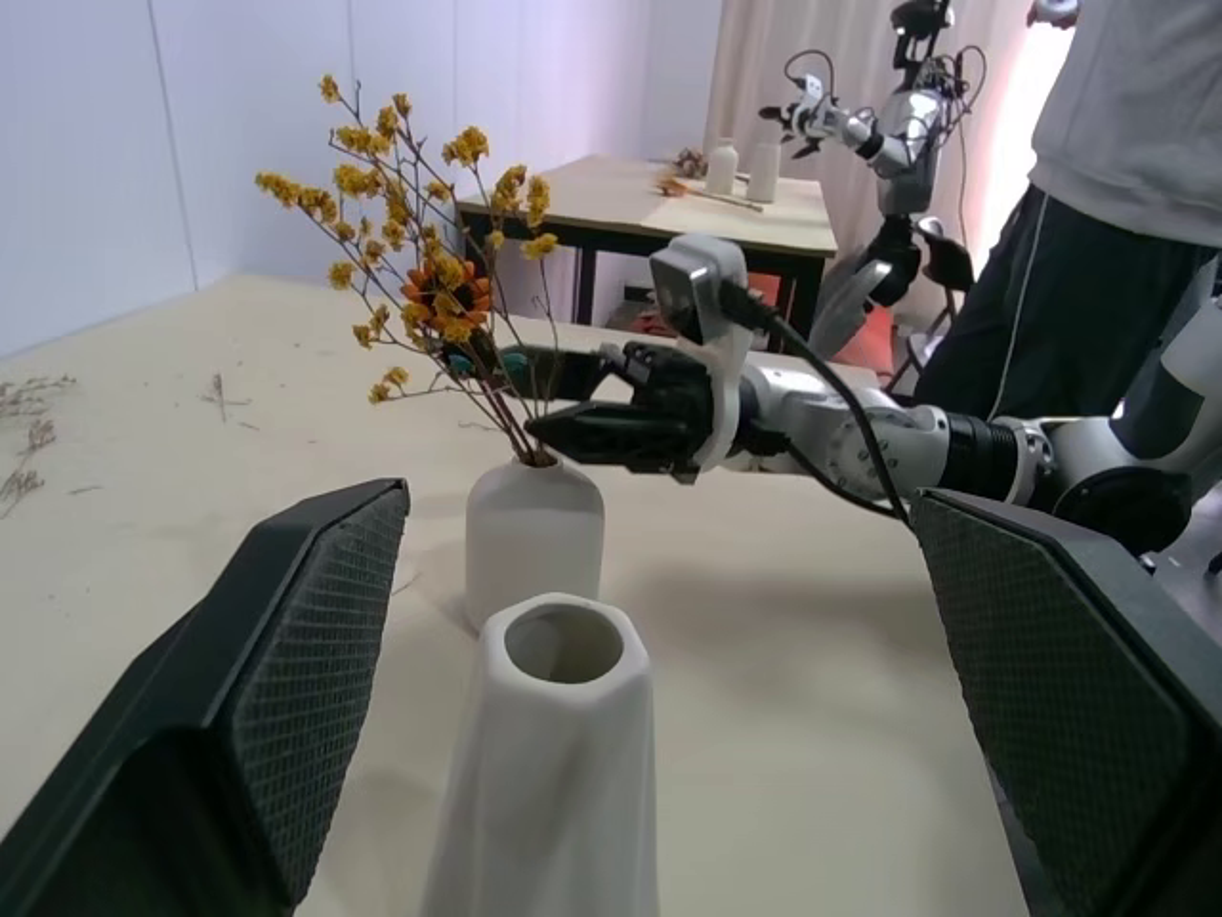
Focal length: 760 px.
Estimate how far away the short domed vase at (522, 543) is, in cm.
39.1
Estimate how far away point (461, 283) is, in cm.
29.6
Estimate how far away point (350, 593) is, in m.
0.082
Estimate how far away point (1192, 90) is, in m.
0.897
